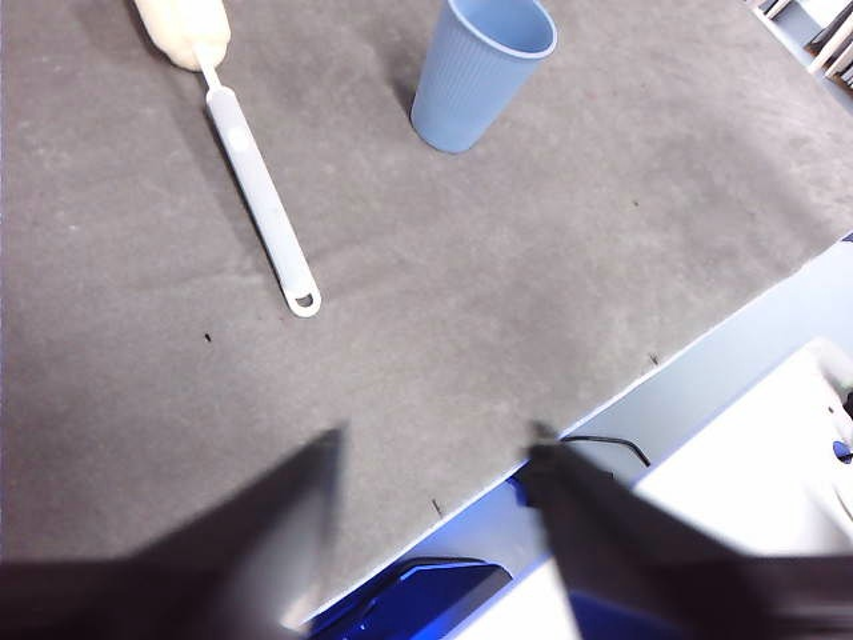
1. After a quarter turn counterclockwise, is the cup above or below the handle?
Above.
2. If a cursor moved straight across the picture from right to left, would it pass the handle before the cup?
No.
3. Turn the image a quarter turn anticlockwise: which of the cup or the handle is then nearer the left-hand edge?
The cup.
